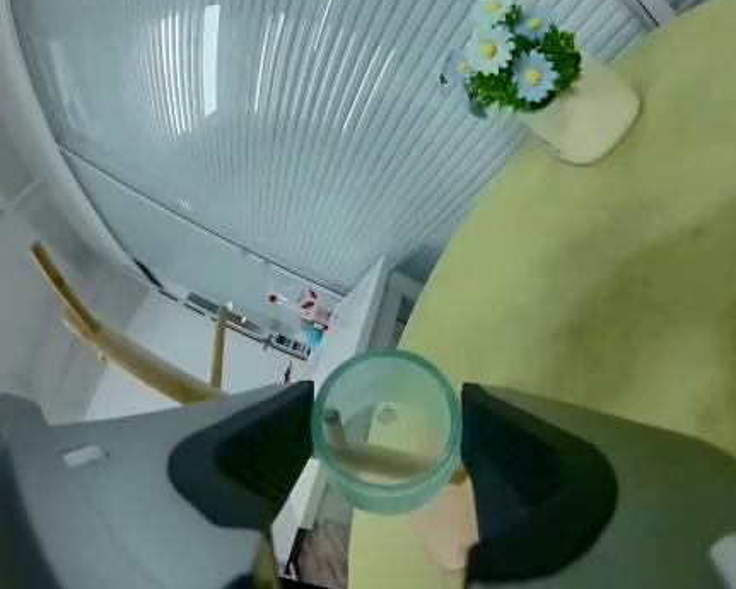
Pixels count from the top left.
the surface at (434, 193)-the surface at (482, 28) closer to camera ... surface at (482, 28)
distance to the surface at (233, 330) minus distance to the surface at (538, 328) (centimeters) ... 243.4
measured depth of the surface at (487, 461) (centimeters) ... 7.2
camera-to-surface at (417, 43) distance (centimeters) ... 26.3
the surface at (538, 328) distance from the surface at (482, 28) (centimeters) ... 24.1
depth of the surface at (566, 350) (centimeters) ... 16.3
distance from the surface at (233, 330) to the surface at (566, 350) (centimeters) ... 294.9
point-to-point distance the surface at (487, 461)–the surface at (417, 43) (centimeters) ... 45.6
